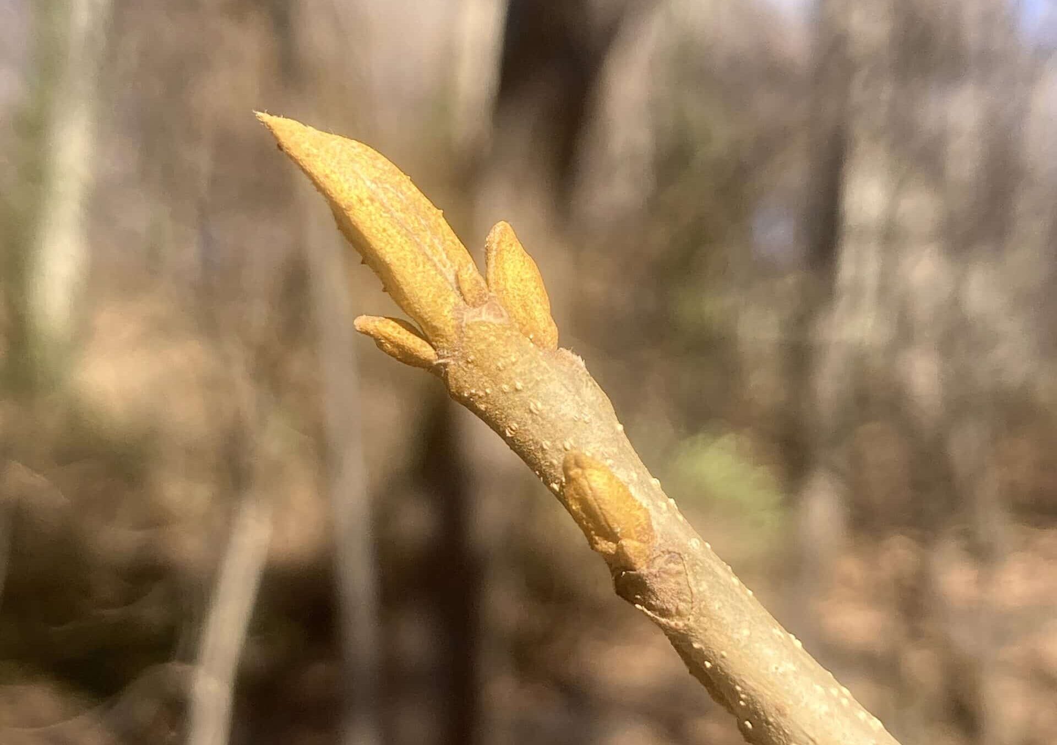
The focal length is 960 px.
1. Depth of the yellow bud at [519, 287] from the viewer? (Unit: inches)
2.0
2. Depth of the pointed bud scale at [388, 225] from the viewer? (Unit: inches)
1.8
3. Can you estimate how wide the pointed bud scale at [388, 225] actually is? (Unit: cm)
0.4
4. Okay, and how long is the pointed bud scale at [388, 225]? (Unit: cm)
1.3
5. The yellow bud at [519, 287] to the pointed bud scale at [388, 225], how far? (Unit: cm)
0.8
